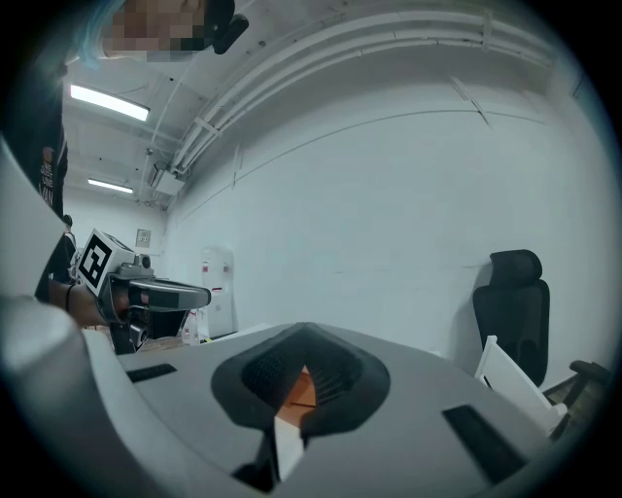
Query: Which is at a greater distance from the camera, the spot at pixel (296,244) or the spot at pixel (428,233)?
Result: The spot at pixel (296,244)
Query: How far does the spot at pixel (194,291) lie from the point of view of this shot?
Result: Around 0.158 m
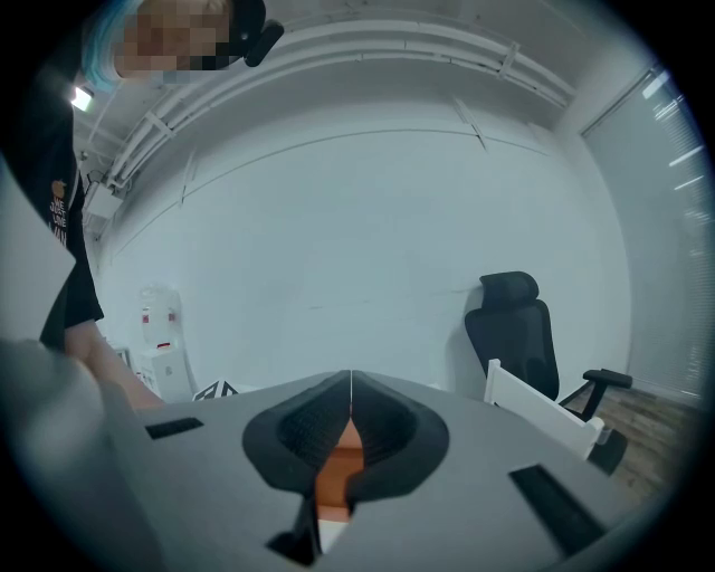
Query: How far does the spot at pixel (463,259) lie from the point of view of this shot?
Result: Around 0.789 m
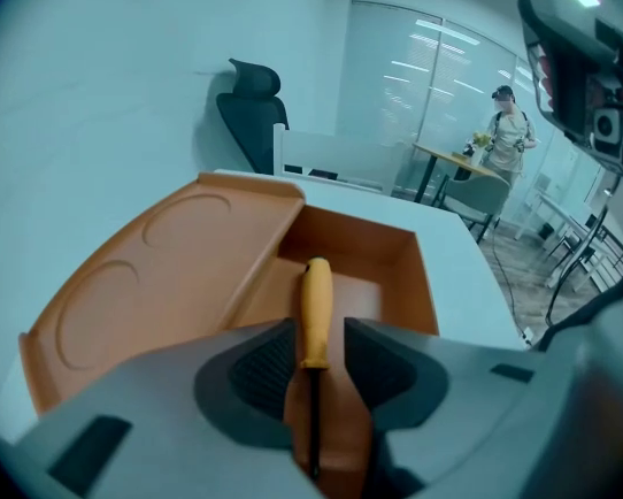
Query: How far does the spot at pixel (390,312) lie from the point of view of this shot?
Result: Around 0.143 m
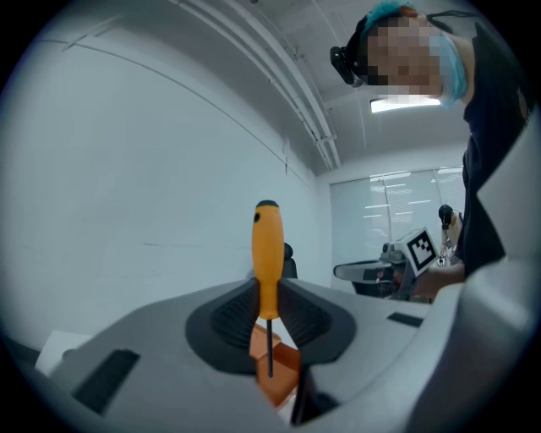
Query: How far does the spot at pixel (236,220) lie from the point of view of this shot?
Result: Around 0.922 m
